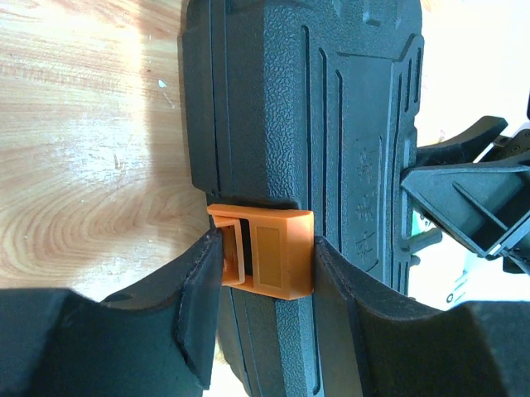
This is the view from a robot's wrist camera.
Operator: What is the current distance between the fingertips and the small orange latch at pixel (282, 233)?
Robot: About 2.7 cm.
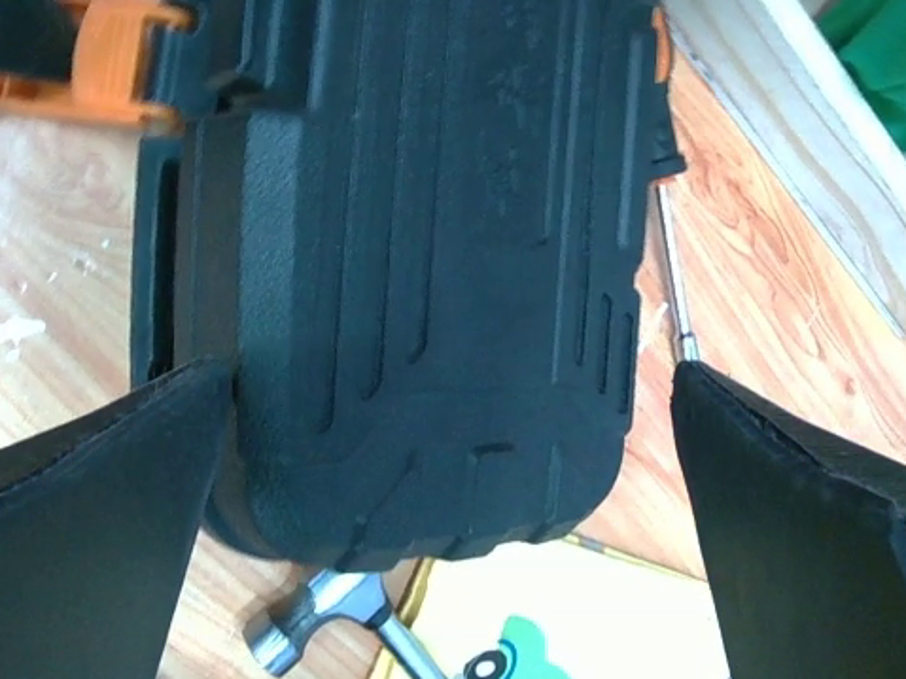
Operator: What is the current distance between the fingertips and the small metal-headed hammer at pixel (275, 636)?
Robot: About 14.0 cm.
